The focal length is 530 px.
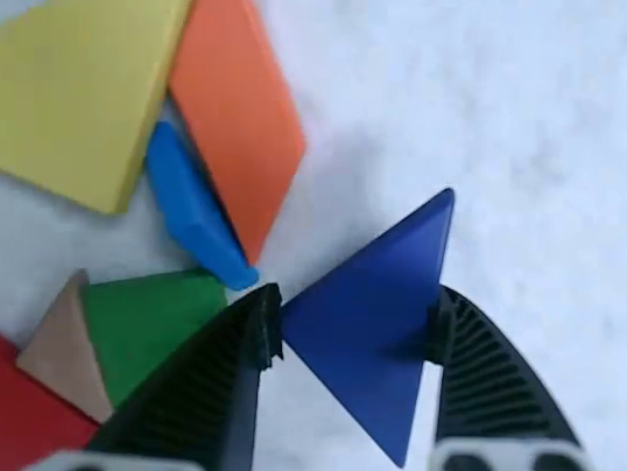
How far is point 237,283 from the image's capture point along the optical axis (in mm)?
138

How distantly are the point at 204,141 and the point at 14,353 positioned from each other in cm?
8.3

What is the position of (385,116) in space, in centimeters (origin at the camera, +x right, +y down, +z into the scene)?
(1.8, -2.9, 12.9)

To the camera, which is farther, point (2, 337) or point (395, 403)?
point (2, 337)

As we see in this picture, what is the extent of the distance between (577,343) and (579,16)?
0.084 meters

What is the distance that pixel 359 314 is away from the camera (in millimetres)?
120

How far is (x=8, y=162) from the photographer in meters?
0.131

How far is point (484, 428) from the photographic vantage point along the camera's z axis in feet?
0.283

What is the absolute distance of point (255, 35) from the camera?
12.3 centimetres

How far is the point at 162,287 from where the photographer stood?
0.139 meters

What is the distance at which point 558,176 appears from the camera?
5.14 inches

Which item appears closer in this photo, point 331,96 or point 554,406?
point 554,406

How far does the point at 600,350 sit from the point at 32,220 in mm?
158

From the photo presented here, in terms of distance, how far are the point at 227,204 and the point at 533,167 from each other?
0.077 m

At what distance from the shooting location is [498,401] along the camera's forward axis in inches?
3.60

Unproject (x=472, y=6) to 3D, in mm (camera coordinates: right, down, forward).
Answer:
(37, -53, 120)

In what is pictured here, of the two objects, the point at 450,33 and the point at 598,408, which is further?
the point at 598,408

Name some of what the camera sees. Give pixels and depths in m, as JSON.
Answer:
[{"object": "dark blue triangle", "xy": [370, 302], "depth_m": 0.118}]
